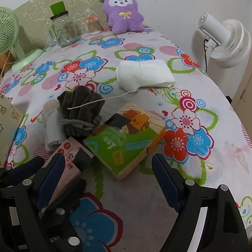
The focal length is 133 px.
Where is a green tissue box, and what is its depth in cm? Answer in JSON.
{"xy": [126, 138], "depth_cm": 12.2}
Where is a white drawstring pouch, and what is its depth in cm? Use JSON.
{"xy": [143, 73], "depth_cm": 17.9}
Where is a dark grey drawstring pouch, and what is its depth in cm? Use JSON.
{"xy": [79, 110], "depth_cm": 14.4}
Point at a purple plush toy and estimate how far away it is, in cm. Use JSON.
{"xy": [124, 13], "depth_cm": 35.8}
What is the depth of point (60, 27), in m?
0.375
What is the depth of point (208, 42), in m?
0.393
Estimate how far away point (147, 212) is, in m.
0.098
